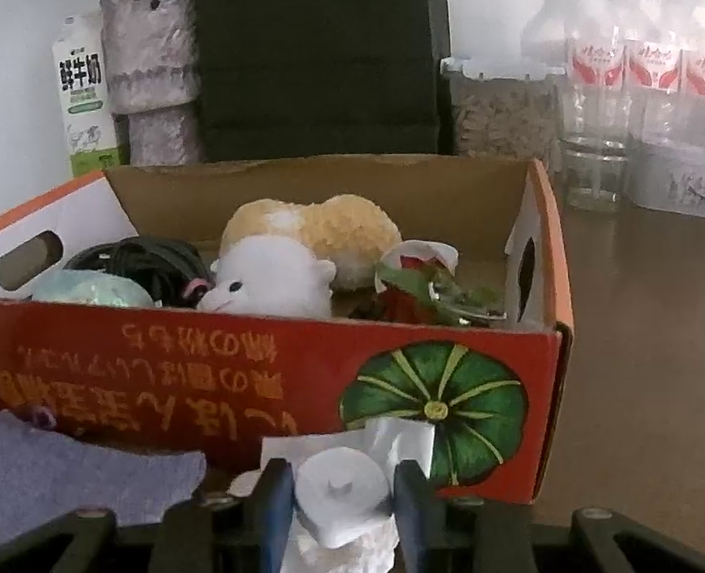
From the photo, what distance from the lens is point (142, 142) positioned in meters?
0.657

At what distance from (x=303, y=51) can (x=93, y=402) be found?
1.449 feet

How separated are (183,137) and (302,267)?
452 mm

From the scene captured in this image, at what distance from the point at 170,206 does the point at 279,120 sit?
0.201m

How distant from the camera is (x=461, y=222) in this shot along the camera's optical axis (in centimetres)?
38.5

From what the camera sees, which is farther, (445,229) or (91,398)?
(445,229)

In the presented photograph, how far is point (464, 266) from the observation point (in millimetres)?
382

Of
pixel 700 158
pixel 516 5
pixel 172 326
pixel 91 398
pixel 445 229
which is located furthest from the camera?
pixel 516 5

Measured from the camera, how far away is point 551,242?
0.727ft

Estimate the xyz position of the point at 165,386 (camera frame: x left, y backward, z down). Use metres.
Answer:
(0.068, -0.203, 0.036)

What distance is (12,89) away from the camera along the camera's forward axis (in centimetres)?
80.1

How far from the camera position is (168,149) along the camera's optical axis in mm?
656

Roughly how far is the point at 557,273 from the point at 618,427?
8.5cm

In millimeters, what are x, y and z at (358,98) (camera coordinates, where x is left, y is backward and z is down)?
(-6, -555, -185)

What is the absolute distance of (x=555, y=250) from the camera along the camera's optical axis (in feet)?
0.697

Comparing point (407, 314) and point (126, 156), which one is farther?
point (126, 156)

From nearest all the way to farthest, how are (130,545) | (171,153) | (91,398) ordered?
(130,545), (91,398), (171,153)

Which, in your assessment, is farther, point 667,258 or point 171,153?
point 171,153

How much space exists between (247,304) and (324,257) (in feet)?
0.224

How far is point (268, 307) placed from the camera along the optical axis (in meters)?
0.258

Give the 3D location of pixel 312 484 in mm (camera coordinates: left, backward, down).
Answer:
(9, -125, 44)

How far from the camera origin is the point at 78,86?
65.5cm

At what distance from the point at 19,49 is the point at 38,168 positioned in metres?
0.203
